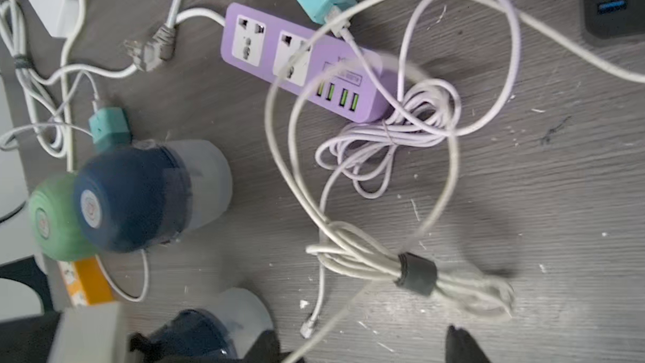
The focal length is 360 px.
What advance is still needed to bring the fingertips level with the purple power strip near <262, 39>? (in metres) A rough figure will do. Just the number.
0.24

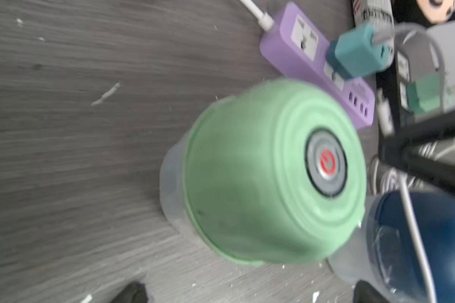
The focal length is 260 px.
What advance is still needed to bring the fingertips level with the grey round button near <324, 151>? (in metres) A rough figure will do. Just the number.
0.03

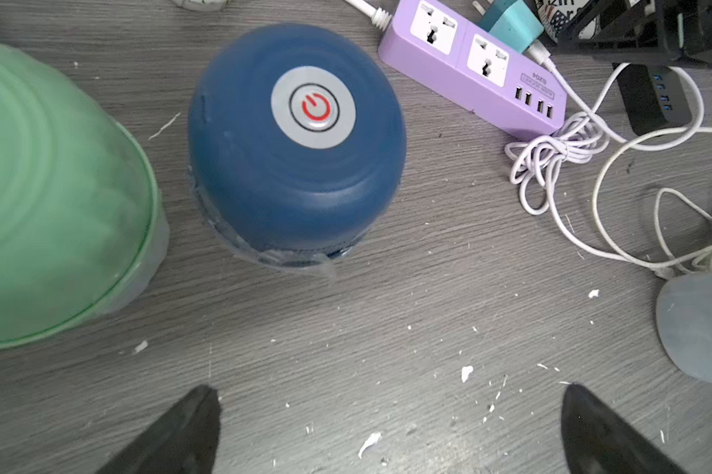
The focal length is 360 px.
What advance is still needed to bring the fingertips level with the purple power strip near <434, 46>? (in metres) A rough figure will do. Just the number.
0.22

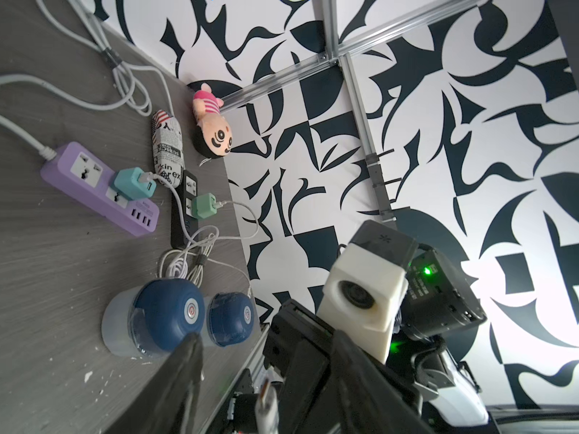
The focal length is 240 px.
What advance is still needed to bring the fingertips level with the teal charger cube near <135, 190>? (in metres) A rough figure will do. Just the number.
0.25

